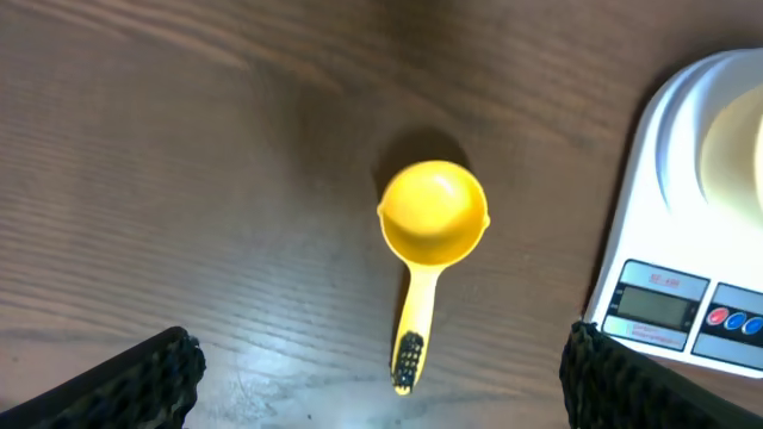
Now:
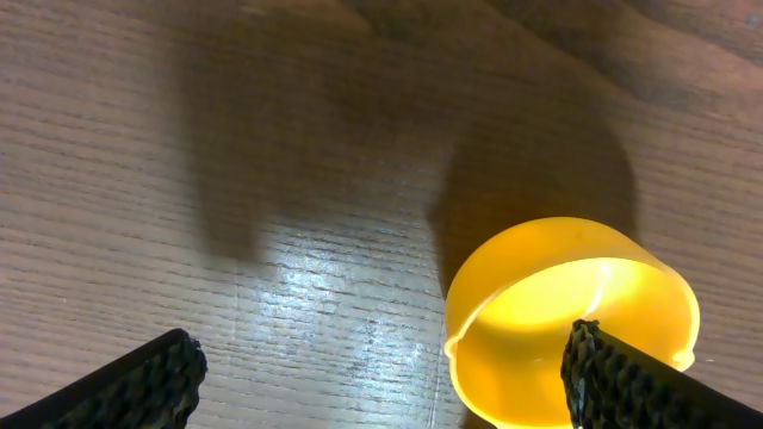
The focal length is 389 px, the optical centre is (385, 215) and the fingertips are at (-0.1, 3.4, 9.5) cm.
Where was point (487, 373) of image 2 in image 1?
[404, 246]
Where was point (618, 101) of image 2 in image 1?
[453, 122]
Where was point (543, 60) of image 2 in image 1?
[420, 105]
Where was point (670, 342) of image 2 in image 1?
[481, 215]
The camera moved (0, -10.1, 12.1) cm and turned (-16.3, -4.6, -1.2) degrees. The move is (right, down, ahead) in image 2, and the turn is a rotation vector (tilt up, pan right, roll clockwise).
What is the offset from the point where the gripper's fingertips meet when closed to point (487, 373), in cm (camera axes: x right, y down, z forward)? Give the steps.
Match in image 1: (404, 246)
Lens distortion: small
Corrected for the turn = (404, 246) rotated by (16.3, 4.6, 1.2) degrees = (437, 135)
Parallax in y = 135 - 373 = -238 px
Pixels from centre = 135 - 215 = -80 px
Depth = (focal length · move down - pixels from centre · move ahead) / parallax = (389 · (-10.1) - (-80) · 12.1) / (-238) = (-3928.9 - (-968)) / (-238) = -2960.9 / (-238) = 12.4 cm
Right of the camera = (x - centre x) · depth / focal length = (487 - 385) · 12.4 / 389 = 3.3 cm
Down from the camera = (y - centre y) · depth / focal length = (373 - 215) · 12.4 / 389 = 5.0 cm
Offset = (right, down, depth) - fingertips = (3.3, 5.0, 12.4) - (-0.1, 3.4, 9.5) = (3.4, 1.6, 2.9) cm
Is that point where the fingertips would close? no
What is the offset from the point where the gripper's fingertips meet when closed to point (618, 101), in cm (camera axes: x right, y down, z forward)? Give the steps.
Match in image 1: (453, 122)
Lens distortion: small
Corrected for the turn = (453, 122) rotated by (16.3, 4.6, 1.2) degrees = (500, -8)
Parallax in x = 500 - 618 = -118 px
Pixels from centre = 500 - 385 = 115 px
Depth = (focal length · move right - pixels from centre · move ahead) / parallax = (389 · 0 - 115 · 12.1) / (-118) = (0 - 1391.5) / (-118) = -1391.5 / (-118) = 11.8 cm
Right of the camera = (x - centre x) · depth / focal length = (618 - 385) · 11.8 / 389 = 7.1 cm
Down from the camera = (y - centre y) · depth / focal length = (101 - 215) · 11.8 / 389 = -3.5 cm
Offset = (right, down, depth) - fingertips = (7.1, -3.5, 11.8) - (-0.1, 3.4, 9.5) = (7.2, -6.9, 2.3) cm
Is that point where the fingertips would close? no
